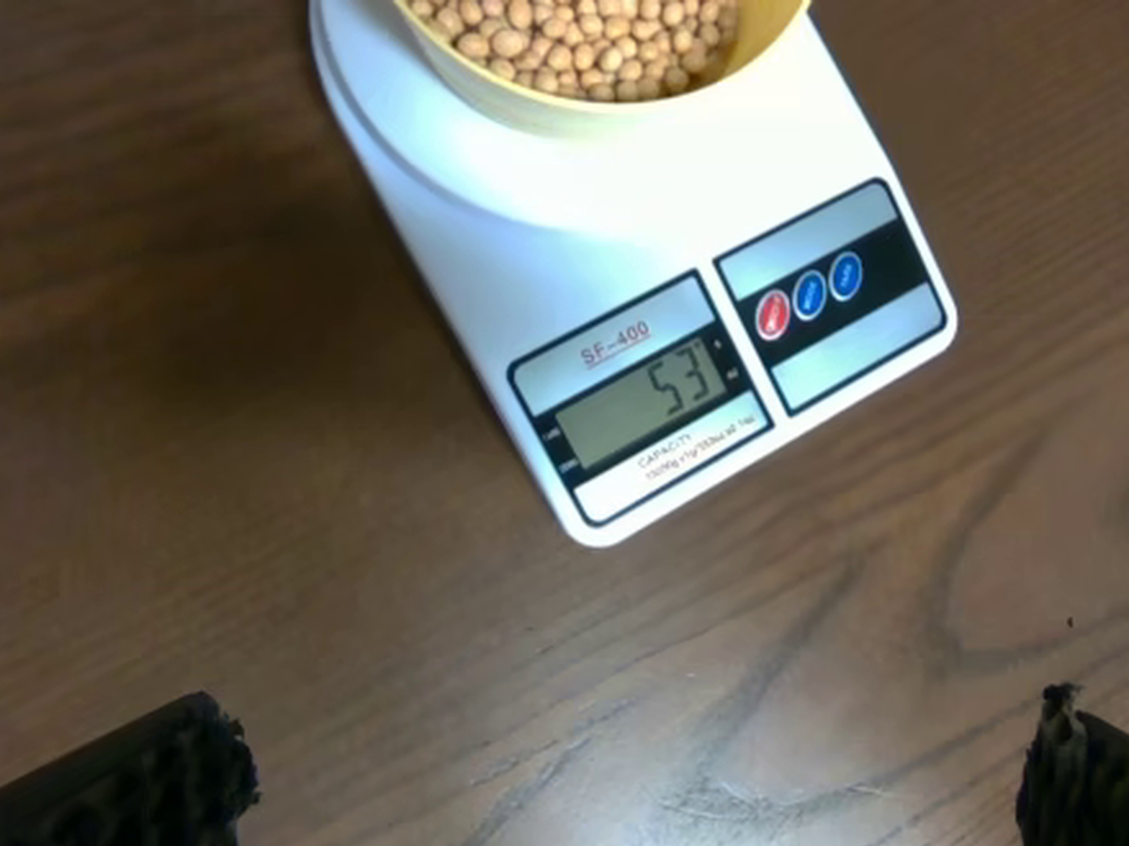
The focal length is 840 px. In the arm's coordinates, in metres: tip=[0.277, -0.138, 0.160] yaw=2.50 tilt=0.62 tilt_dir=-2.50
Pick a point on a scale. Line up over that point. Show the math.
Scale: pixel (682, 279)
Spot straight below the gripper: (531, 646)
Offset right in the image ≈ 0.041 m
Offset up in the image ≈ 0.111 m
Image right, in the arm's axes = (cos(yaw), sin(yaw)) = (cos(2.50), sin(2.50)) = (-0.801, 0.598)
Image up, in the arm's axes = (-sin(yaw), cos(yaw)) = (-0.598, -0.801)
Move = offset right × image right + offset up × image up = 0.041 × (-0.801, 0.598) + 0.111 × (-0.598, -0.801) = (-0.099, -0.064) m
Target = tip + move = (0.277, -0.138) + (-0.099, -0.064) = (0.178, -0.202) m
Distance to move = √((-0.099)² + (-0.064)²) = 0.118 m
Lined up to begin with (within 0.02 m)? 0.118 ≥ 0.02, so no
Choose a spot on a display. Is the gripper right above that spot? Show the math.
Display: pixel (672, 384)
Spot straight below the gripper: (531, 646)
Offset right in the image ≈ 0.039 m
Offset up in the image ≈ 0.079 m
Image right, in the arm's axes = (cos(yaw), sin(yaw)) = (cos(2.50), sin(2.50)) = (-0.801, 0.598)
Image up, in the arm's axes = (-sin(yaw), cos(yaw)) = (-0.598, -0.801)
Move = offset right × image right + offset up × image up = 0.039 × (-0.801, 0.598) + 0.079 × (-0.598, -0.801) = (-0.078, -0.040) m
Target = tip + move = (0.277, -0.138) + (-0.078, -0.040) = (0.199, -0.178) m
Distance to move = √((-0.078)² + (-0.040)²) = 0.088 m
Lined up (within 0.02 m)? 0.088 ≥ 0.02, so no
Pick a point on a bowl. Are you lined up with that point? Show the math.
Bowl: pixel (528, 111)
Spot straight below the gripper: (531, 646)
Offset right in the image ≈ -0.010 m
Offset up in the image ≈ 0.131 m
Image right, in the arm's axes = (cos(yaw), sin(yaw)) = (cos(2.50), sin(2.50)) = (-0.801, 0.598)
Image up, in the arm's axes = (-sin(yaw), cos(yaw)) = (-0.598, -0.801)
Move = offset right × image right + offset up × image up = -0.010 × (-0.801, 0.598) + 0.131 × (-0.598, -0.801) = (-0.070, -0.111) m
Target = tip + move = (0.277, -0.138) + (-0.070, -0.111) = (0.207, -0.249) m
Distance to move = √((-0.070)² + (-0.111)²) = 0.131 m
Lined up (within 0.02 m)? 0.131 ≥ 0.02, so no
